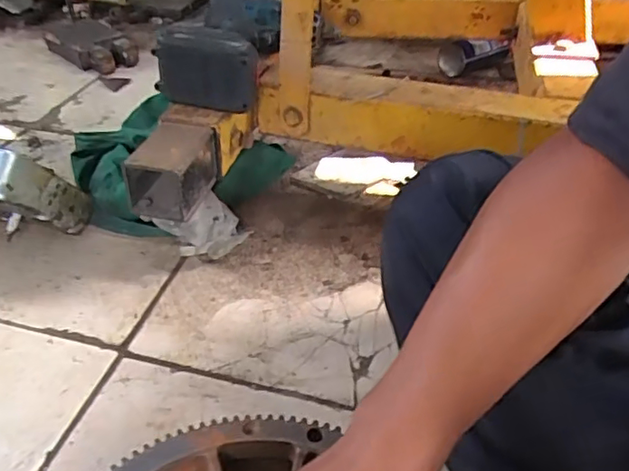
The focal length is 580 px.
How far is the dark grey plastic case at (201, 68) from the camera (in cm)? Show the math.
Endpoints: (158, 67), (258, 67)
Real size ≈ 11.2 cm
Size in the image = 258 - 158 = 100 px
Distance = focal length × real size / size in the image = 580 × 11.2 / 100 = 65.0 cm
